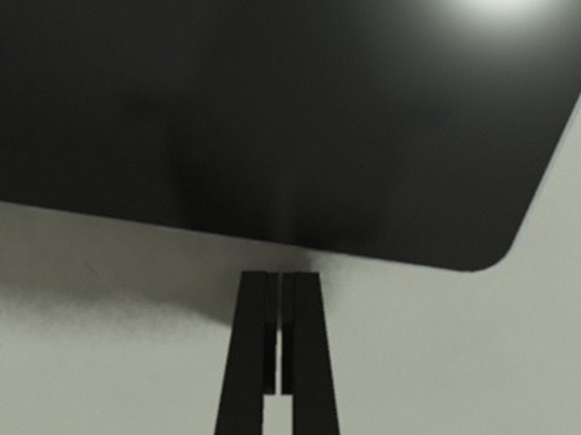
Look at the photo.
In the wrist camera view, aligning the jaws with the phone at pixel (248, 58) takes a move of 4 millimetres left and 60 millimetres up.
